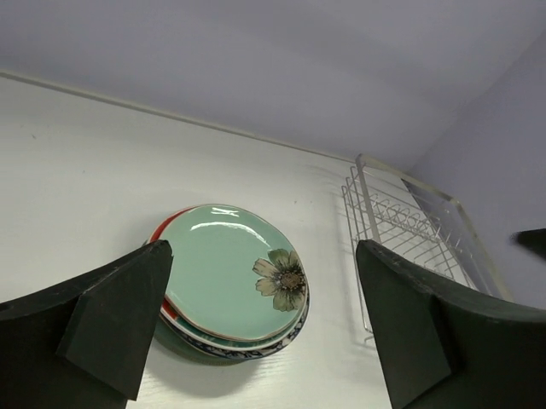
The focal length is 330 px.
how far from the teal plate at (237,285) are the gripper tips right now That's about 28.3 cm.
